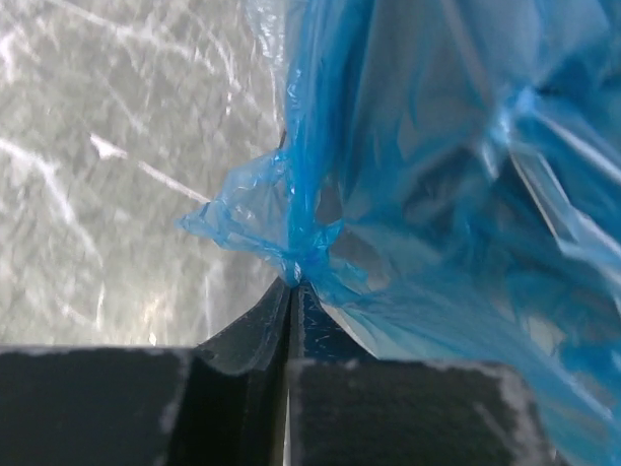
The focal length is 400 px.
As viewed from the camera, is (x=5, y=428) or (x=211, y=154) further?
(x=211, y=154)

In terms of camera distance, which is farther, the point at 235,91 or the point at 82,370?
the point at 235,91

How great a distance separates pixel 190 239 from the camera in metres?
0.284

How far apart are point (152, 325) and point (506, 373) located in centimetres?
27.3

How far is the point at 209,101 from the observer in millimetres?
299

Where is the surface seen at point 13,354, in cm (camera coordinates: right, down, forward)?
(-2.6, 1.1, 3.4)

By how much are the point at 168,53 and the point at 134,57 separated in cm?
2.5

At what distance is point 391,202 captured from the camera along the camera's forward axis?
0.290 metres

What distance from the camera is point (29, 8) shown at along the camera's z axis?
27.5cm

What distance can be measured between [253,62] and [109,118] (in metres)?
0.115

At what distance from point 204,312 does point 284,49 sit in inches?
8.41

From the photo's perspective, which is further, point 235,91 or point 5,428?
point 235,91

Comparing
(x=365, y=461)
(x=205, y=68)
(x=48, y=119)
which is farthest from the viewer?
(x=205, y=68)

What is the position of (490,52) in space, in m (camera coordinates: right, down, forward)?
(0.130, -0.131, 0.286)

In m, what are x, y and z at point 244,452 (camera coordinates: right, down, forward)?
(-0.010, 0.034, 0.062)

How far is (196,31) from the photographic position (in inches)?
11.90

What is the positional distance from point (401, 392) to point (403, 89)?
0.956ft

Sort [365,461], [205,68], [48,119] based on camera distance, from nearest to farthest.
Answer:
[365,461], [48,119], [205,68]

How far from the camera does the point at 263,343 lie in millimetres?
84

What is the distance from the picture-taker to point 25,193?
261 millimetres

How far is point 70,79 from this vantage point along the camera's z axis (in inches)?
10.87

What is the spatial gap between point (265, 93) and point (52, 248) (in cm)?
18.7

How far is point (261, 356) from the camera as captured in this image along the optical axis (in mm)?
76
